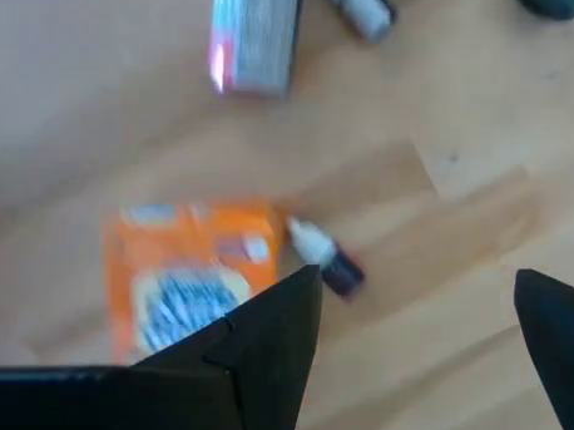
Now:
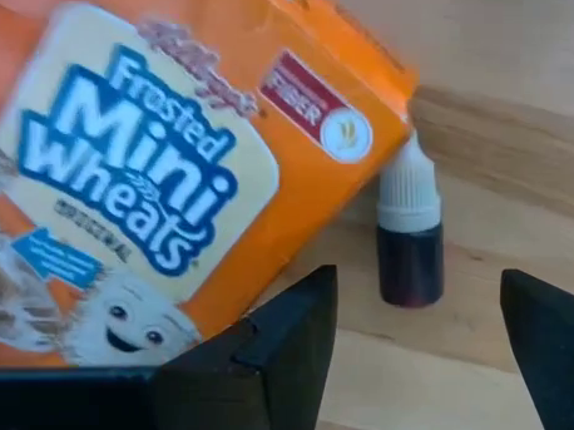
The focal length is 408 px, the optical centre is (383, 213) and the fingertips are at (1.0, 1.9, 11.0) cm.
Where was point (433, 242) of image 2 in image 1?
[339, 259]
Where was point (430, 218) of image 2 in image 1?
[330, 253]
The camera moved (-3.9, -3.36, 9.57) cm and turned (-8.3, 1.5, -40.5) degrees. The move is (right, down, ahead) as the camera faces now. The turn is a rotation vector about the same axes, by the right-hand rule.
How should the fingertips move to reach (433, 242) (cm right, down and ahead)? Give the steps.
In image 1: (339, 259)
Lens distortion: small
Corrected for the turn = (339, 259) rotated by (8.3, -1.5, 40.5) degrees = (330, 161)
Disparity in x = 330 - 433 = -103 px
Pixels from centre = 330 - 383 = -53 px
Depth = (focal length · move right - pixels from centre · move ahead) / disparity = (408 · (-3.9) - (-53) · 9.57) / (-103) = (-1591.2 - (-507.21)) / (-103) = -1083.99 / (-103) = 10.5 cm
Right of the camera = (x - centre x) · depth / focal length = (433 - 383) · 10.5 / 408 = 1.3 cm
Down from the camera = (y - centre y) · depth / focal length = (242 - 213) · 10.5 / 408 = 0.7 cm
From the fingertips = (right, down, depth) - fingertips = (1.3, 0.7, 10.5) - (1.0, 1.9, 11.0) = (0.3, -1.2, -0.5) cm
Would closing now pinch that exact spot? maybe
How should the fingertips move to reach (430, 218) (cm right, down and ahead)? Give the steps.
In image 1: (330, 253)
Lens distortion: small
Corrected for the turn = (330, 253) rotated by (8.3, -1.5, 40.5) degrees = (327, 151)
Disparity in x = 327 - 430 = -103 px
Pixels from centre = 327 - 383 = -56 px
Depth = (focal length · move right - pixels from centre · move ahead) / disparity = (408 · (-3.9) - (-56) · 9.57) / (-103) = (-1591.2 - (-535.92)) / (-103) = -1055.28 / (-103) = 10.2 cm
Right of the camera = (x - centre x) · depth / focal length = (430 - 383) · 10.2 / 408 = 1.2 cm
Down from the camera = (y - centre y) · depth / focal length = (218 - 213) · 10.2 / 408 = 0.1 cm
From the fingertips = (right, down, depth) - fingertips = (1.2, 0.1, 10.2) - (1.0, 1.9, 11.0) = (0.2, -1.8, -0.8) cm
Would closing now pinch that exact spot? no
